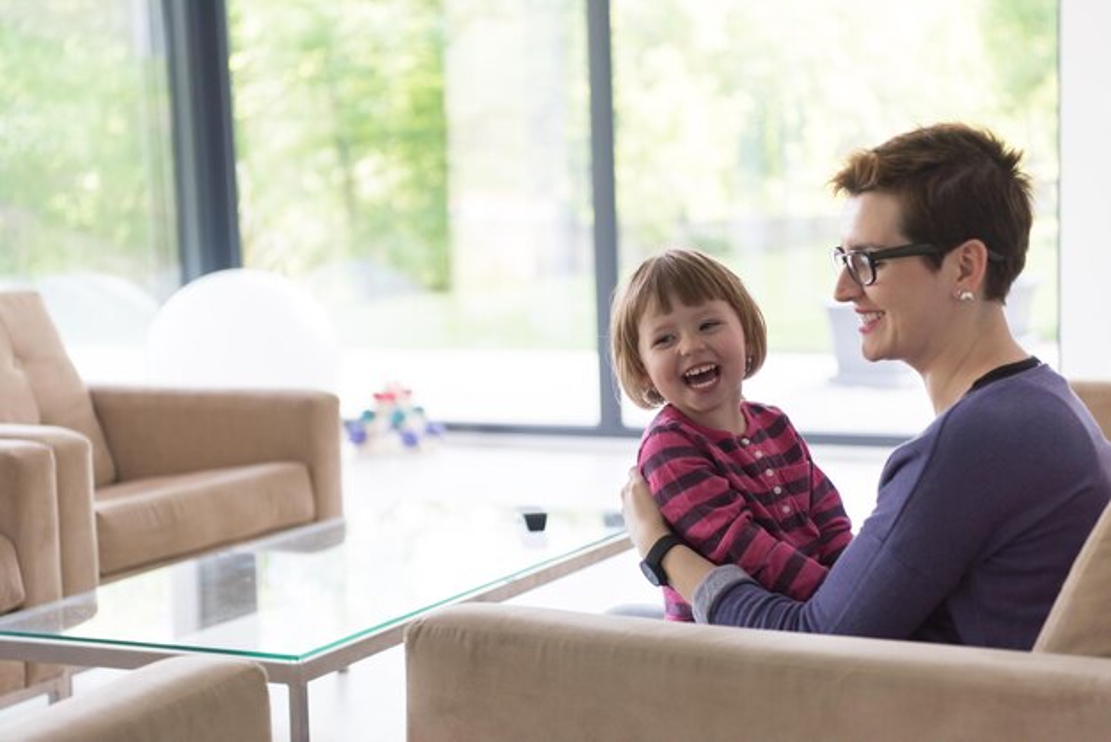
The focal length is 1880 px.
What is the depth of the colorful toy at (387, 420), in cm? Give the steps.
Edges: (344, 429), (442, 429)
Physical span ~ 36.9 cm
Apparent span = 442 - 344 = 98 px
Depth = focal length * physical span / apparent span = 1880 * 36.9 / 98 = 707.9 cm
